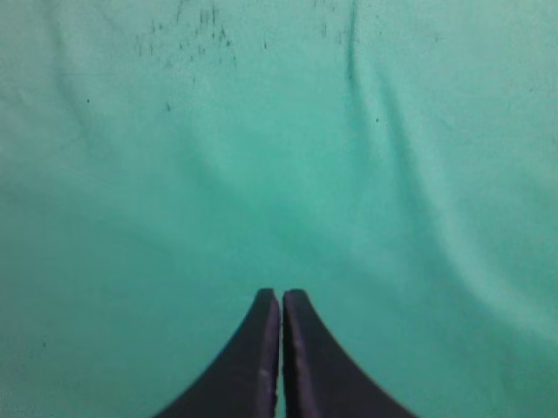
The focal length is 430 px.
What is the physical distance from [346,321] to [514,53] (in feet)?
0.589

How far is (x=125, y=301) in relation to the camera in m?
0.234

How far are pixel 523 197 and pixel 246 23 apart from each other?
18.6 centimetres

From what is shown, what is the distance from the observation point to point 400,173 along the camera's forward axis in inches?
9.36

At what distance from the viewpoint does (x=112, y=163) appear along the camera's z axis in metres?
0.247

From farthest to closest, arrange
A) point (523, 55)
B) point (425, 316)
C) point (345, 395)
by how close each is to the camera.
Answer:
1. point (523, 55)
2. point (425, 316)
3. point (345, 395)

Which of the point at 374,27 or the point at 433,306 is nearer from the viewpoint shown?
the point at 433,306

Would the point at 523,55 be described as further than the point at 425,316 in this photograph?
Yes

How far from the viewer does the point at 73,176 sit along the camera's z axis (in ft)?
0.811

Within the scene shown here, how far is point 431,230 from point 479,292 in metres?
0.039

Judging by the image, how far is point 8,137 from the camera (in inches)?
9.97

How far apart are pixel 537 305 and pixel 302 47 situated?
0.190m

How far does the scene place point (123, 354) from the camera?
23.0 cm

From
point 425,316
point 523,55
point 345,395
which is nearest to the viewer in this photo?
point 345,395

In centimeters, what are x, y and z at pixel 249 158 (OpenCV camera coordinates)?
(-1.8, -2.0, 24.4)

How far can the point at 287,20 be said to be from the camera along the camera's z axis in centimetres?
25.7

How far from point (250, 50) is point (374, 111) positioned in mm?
81

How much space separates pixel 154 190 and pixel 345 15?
15.2 cm

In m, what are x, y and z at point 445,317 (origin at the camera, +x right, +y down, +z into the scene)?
(0.086, 0.064, 0.225)

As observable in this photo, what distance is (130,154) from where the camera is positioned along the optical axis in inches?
9.74

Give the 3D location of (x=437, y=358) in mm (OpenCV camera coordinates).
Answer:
(80, 85, 222)

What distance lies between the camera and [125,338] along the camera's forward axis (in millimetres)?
231

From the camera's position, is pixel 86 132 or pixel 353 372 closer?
pixel 353 372
